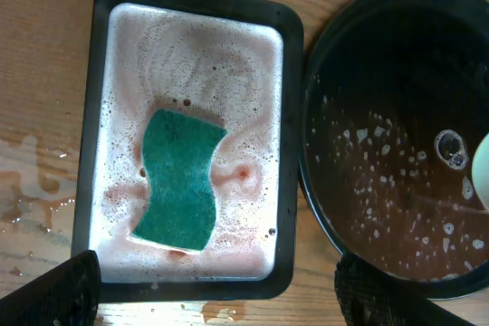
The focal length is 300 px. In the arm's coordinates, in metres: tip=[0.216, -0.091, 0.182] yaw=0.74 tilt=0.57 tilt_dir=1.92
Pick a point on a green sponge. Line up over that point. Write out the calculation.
Green sponge: at (181, 179)
Going straight down, the gripper lands at: (172, 212)
Offset right in the image: about 0.008 m
Offset up in the image: about 0.031 m
Image right, in the arm's axes = (cos(yaw), sin(yaw)) = (cos(0.74), sin(0.74)) = (0.738, 0.674)
Image up, in the arm's axes = (-sin(yaw), cos(yaw)) = (-0.674, 0.738)
Move = offset right * image right + offset up * image up = 0.008 * (0.738, 0.674) + 0.031 * (-0.674, 0.738) = (-0.015, 0.028) m
Target = tip + move = (0.216, -0.091) + (-0.015, 0.028) = (0.201, -0.063) m
Length of the move = sqrt((-0.015)^2 + 0.028^2) = 0.032 m
Lined up before moving (within 0.02 m)? 0.032 >= 0.02, so no
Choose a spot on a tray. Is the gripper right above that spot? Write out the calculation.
Tray: at (254, 217)
Going straight down, the gripper lands at: (172, 212)
Offset right in the image: about 0.082 m
Offset up in the image: about -0.006 m
Image right, in the arm's axes = (cos(yaw), sin(yaw)) = (cos(0.74), sin(0.74)) = (0.738, 0.674)
Image up, in the arm's axes = (-sin(yaw), cos(yaw)) = (-0.674, 0.738)
Move = offset right * image right + offset up * image up = 0.082 * (0.738, 0.674) + (-0.006) * (-0.674, 0.738) = (0.065, 0.051) m
Target = tip + move = (0.216, -0.091) + (0.065, 0.051) = (0.281, -0.040) m
Length of the move = sqrt(0.065^2 + 0.051^2) = 0.083 m
Lined up (within 0.02 m)? 0.083 >= 0.02, so no
